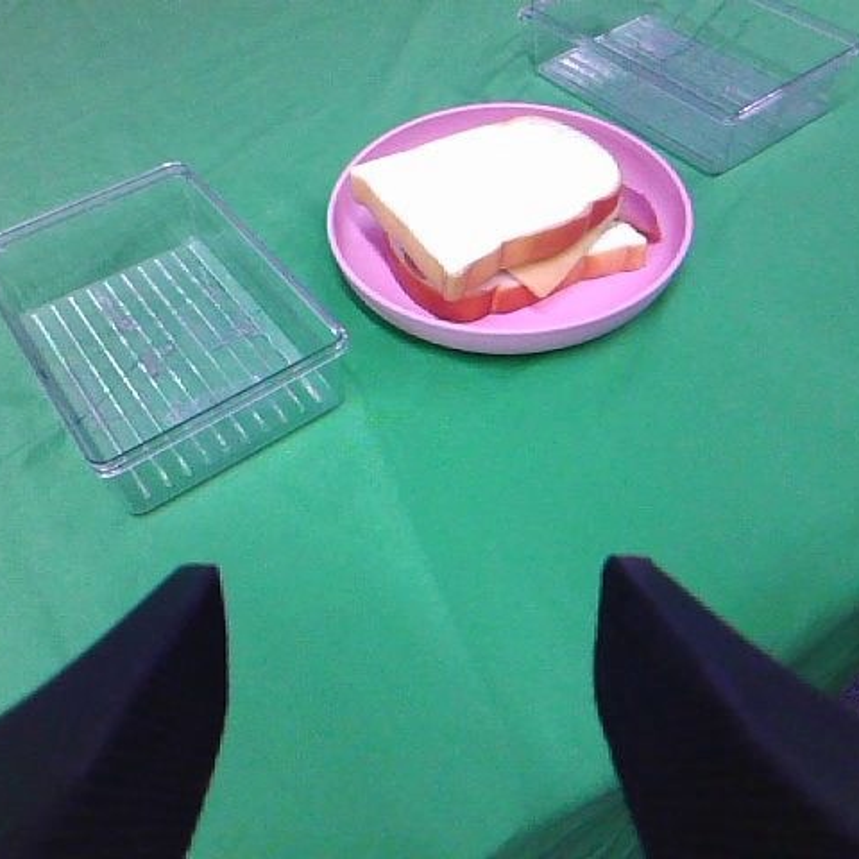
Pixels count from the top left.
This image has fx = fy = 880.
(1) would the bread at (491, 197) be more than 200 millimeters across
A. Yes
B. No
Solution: B
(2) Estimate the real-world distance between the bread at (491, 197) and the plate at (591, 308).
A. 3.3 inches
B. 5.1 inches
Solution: A
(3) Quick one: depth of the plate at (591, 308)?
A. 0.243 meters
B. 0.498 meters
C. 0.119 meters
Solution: B
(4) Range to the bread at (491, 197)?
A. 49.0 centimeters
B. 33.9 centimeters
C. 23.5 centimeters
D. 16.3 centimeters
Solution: A
